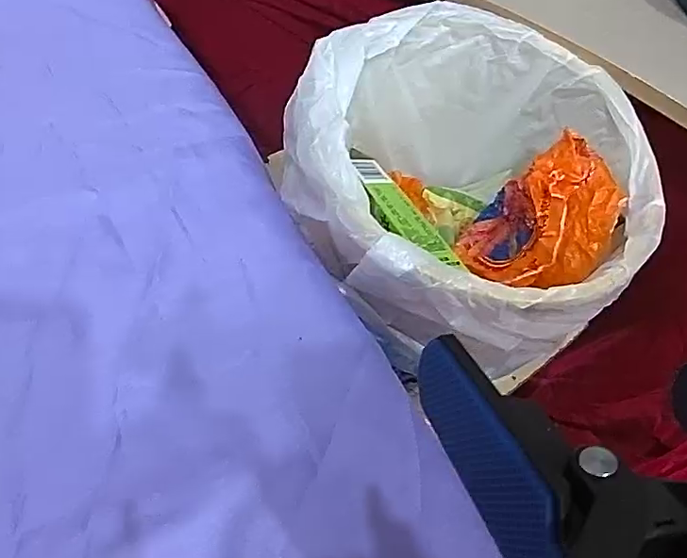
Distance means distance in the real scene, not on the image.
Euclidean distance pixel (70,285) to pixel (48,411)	74 mm
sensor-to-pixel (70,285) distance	287 mm
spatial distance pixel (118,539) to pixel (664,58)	509 mm
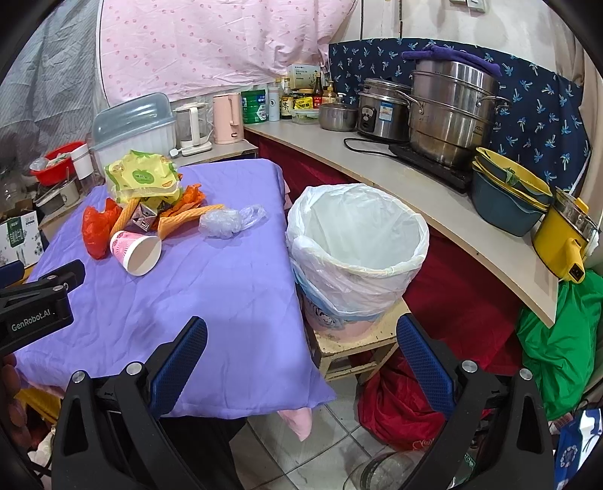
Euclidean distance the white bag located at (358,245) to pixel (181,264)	390 mm
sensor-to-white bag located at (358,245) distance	548 mm
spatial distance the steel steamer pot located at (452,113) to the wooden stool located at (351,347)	642 mm
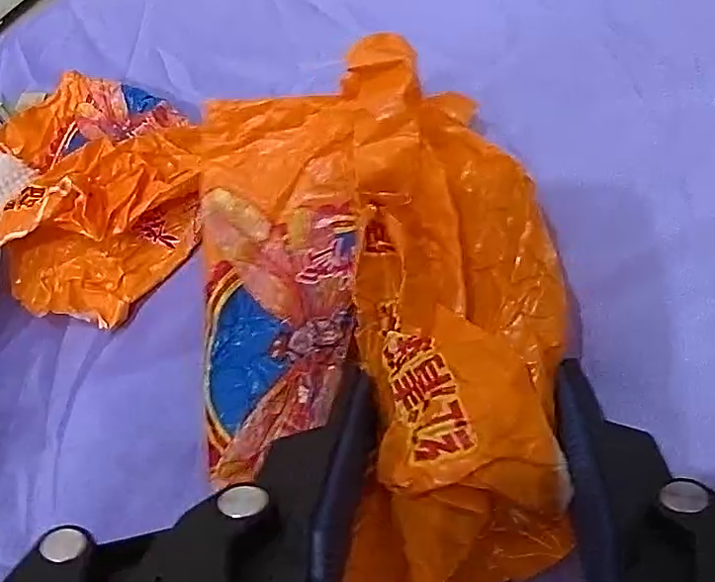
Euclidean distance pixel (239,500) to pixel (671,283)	100 mm
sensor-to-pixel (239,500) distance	81 mm
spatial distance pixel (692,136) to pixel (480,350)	89 mm
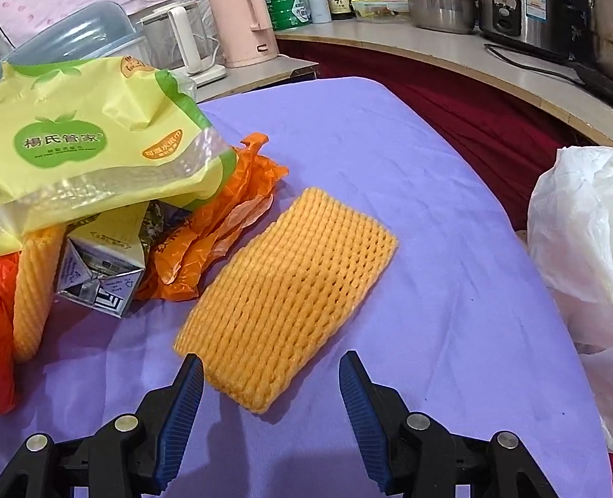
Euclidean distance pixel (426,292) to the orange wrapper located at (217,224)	129 mm
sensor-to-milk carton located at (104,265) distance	140 mm
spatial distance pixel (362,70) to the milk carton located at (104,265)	676 mm
